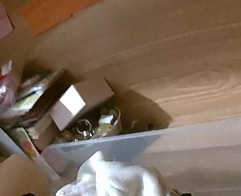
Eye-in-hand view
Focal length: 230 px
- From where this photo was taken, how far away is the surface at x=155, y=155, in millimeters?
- 223 mm
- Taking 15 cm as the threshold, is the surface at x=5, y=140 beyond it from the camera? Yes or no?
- yes
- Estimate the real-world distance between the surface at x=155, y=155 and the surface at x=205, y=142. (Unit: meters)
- 0.056 m
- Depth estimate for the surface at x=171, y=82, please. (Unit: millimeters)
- 316 mm
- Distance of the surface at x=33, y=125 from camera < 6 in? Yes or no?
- no
